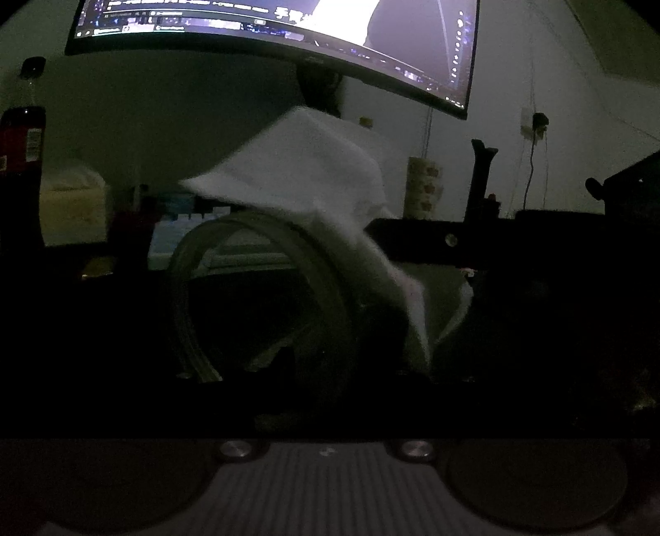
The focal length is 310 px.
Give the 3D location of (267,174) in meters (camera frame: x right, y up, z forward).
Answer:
(-0.024, 0.044, 0.117)

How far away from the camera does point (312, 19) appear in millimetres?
274

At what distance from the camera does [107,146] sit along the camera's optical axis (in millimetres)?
410

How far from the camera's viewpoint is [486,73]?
72.7 centimetres

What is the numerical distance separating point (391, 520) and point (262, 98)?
2.068 feet

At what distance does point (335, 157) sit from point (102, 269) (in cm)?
26.9

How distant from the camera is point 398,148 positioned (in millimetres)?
703

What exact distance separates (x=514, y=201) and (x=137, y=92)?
1.216 metres

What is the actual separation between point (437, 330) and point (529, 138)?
1.244 meters

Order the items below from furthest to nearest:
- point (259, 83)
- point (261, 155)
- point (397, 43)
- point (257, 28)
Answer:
point (259, 83) > point (397, 43) > point (257, 28) > point (261, 155)

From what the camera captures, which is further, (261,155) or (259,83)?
(259,83)

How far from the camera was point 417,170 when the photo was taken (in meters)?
0.593

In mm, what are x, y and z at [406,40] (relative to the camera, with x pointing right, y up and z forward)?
(117, 358, 337)

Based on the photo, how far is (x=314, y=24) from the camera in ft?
0.914

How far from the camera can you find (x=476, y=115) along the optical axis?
772 mm

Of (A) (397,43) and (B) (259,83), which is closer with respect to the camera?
(A) (397,43)

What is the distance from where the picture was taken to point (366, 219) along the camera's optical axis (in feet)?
0.442

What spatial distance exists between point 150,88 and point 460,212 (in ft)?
2.914

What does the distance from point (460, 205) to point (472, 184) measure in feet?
0.615

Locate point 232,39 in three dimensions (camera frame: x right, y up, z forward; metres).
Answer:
(-0.105, 0.271, 0.250)

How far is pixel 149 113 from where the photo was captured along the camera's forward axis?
0.426m

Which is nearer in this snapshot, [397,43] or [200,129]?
[397,43]

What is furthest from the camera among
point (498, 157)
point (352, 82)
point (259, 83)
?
point (498, 157)
